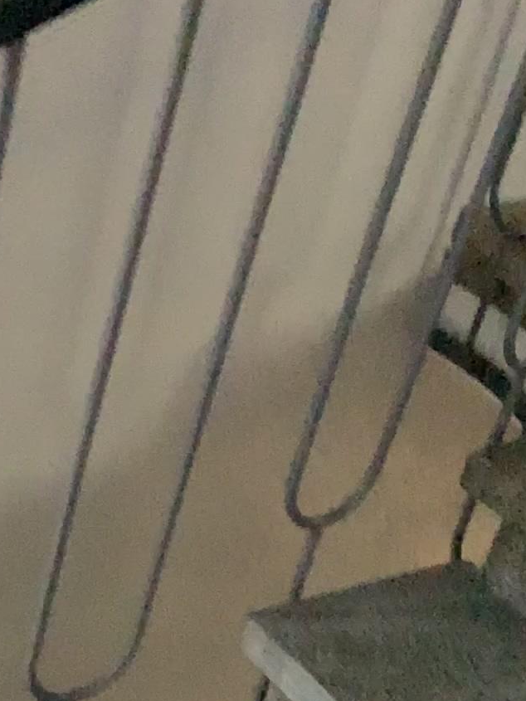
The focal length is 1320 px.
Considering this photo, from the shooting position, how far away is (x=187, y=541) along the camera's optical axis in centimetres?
222

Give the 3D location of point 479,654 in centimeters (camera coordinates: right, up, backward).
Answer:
(25, -35, -151)

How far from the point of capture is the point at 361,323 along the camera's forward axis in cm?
222

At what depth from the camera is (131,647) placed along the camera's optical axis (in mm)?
1490

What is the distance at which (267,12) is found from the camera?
1.81m

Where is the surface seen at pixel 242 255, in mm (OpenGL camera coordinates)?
(-25, 113, -1599)

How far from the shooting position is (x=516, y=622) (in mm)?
1610

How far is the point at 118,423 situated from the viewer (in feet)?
6.36

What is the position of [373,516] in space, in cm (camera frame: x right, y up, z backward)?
(22, -33, -265)

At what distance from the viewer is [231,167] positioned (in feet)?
6.13

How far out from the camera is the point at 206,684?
7.63ft

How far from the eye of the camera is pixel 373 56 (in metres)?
1.92
